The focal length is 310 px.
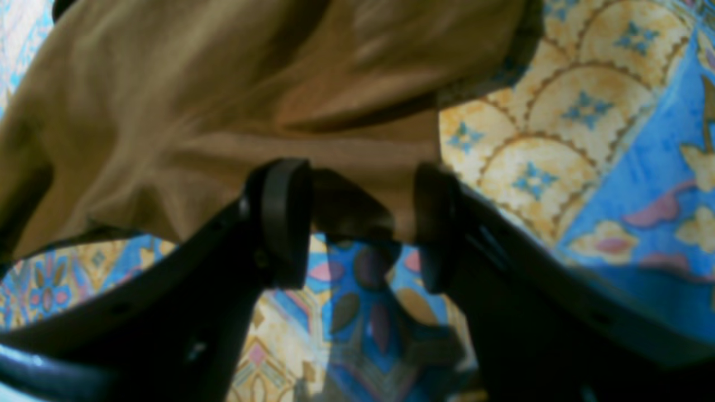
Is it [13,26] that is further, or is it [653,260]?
[13,26]

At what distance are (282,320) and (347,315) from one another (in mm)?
30

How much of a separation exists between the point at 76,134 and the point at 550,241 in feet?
0.773

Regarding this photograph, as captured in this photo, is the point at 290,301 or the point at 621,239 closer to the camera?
the point at 621,239

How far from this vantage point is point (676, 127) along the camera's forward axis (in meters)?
0.088

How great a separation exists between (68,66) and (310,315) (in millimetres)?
187

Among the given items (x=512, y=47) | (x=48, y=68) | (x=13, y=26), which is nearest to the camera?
(x=512, y=47)

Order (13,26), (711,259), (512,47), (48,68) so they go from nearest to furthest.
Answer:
(711,259) < (512,47) < (48,68) < (13,26)

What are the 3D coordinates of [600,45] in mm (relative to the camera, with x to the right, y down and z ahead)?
(79, -51, 98)

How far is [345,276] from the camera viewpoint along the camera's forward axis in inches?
4.81

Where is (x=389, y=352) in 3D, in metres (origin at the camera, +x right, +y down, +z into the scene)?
(0.012, 0.056, 0.113)

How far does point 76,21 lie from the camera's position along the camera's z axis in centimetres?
16.3

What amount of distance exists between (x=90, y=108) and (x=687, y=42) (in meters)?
0.257

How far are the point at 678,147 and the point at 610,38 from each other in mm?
40

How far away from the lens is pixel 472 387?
0.102 metres

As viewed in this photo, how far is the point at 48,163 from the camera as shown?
0.174 m

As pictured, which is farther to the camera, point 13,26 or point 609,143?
point 13,26

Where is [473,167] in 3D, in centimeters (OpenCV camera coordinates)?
(4.2, -1.2, 11.0)

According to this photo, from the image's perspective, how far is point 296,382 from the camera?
4.92 inches

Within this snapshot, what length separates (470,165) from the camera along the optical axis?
110 mm

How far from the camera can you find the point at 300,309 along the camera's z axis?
0.128 metres

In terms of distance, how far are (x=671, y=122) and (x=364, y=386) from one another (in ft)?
0.431

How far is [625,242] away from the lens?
3.54 inches
